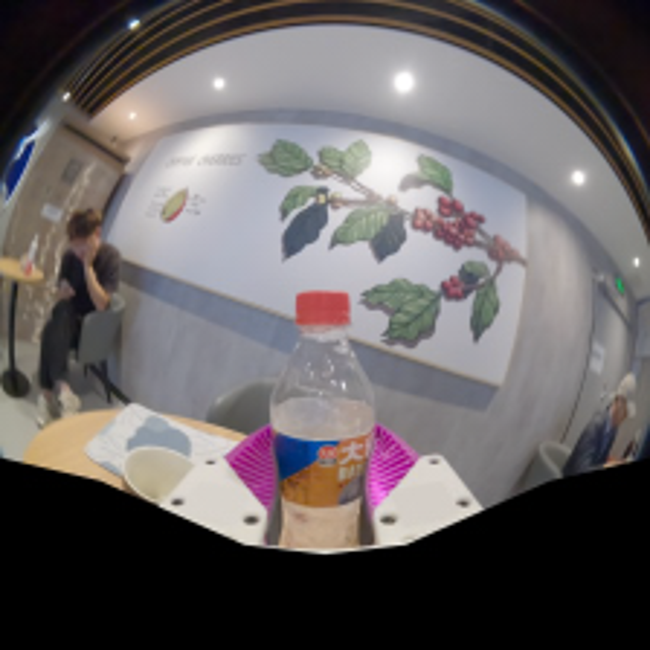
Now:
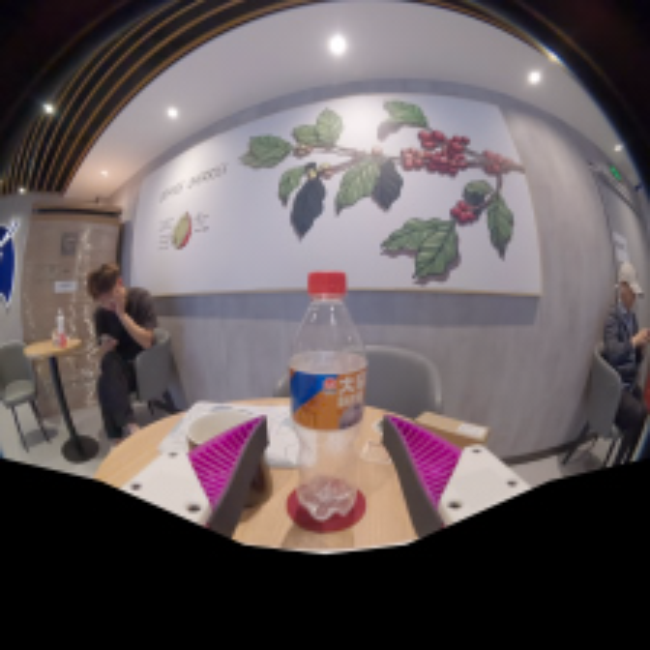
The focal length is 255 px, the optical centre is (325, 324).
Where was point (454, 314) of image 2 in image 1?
[410, 382]
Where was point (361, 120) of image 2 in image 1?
[389, 164]
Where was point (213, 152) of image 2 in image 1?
[235, 139]
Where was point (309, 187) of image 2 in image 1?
[312, 210]
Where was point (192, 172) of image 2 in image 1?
[208, 151]
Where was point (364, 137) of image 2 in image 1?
[385, 182]
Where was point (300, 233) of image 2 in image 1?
[286, 254]
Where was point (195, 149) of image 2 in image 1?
[220, 129]
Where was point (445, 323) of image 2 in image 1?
[399, 388]
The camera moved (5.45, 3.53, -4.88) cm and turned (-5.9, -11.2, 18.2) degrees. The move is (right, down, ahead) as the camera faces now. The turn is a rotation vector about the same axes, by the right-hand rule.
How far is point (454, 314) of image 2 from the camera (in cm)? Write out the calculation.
In image 1: (410, 382)
Lens distortion: too large to triangulate
Depth by eye ≈ 109.7 cm
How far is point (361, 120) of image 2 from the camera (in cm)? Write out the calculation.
In image 1: (389, 164)
Lens distortion: too large to triangulate
Depth by eye ≈ 106.2 cm
